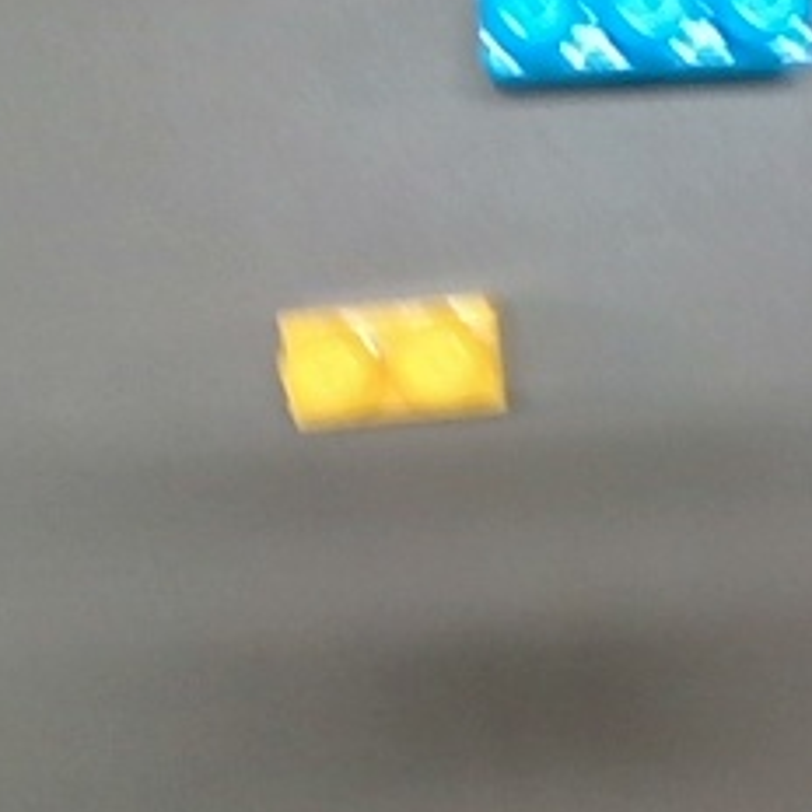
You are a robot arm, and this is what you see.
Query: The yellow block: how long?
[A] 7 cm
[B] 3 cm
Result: [A]
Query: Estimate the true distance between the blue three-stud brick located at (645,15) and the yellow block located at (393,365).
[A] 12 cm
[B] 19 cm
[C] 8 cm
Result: [A]
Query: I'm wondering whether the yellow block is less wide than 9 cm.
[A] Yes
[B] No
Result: [A]
